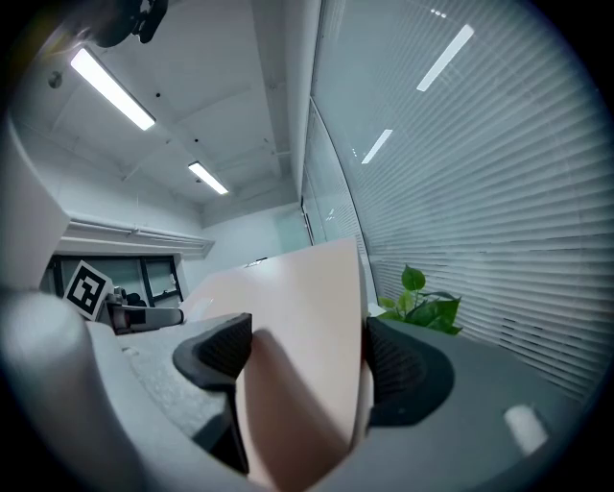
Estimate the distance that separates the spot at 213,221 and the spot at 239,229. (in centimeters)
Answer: 94.9 centimeters
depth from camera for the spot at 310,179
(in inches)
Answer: 79.6 inches
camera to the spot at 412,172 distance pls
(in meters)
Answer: 0.404 meters
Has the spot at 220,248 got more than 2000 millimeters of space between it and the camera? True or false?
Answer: true
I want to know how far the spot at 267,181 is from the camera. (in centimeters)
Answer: 415.7 centimeters
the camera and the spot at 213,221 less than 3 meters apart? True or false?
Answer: false
